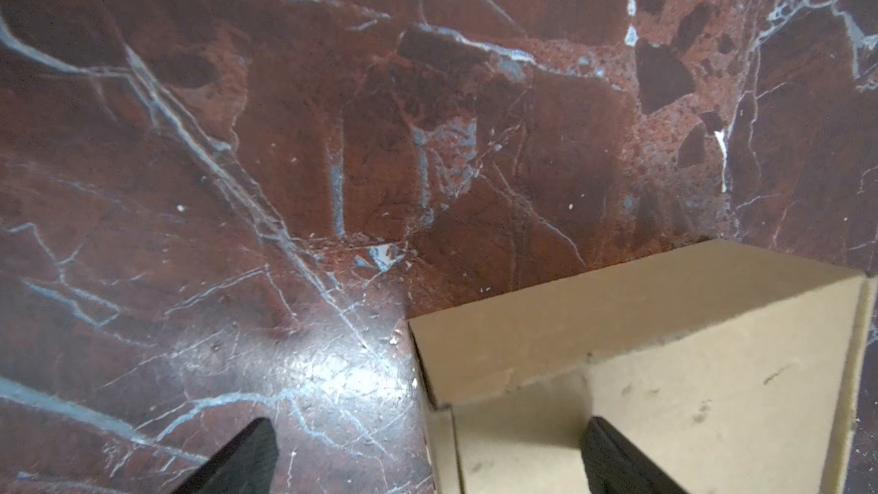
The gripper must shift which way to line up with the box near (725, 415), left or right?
From what I can see, right.

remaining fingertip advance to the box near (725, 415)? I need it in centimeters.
1.1 centimeters ahead.

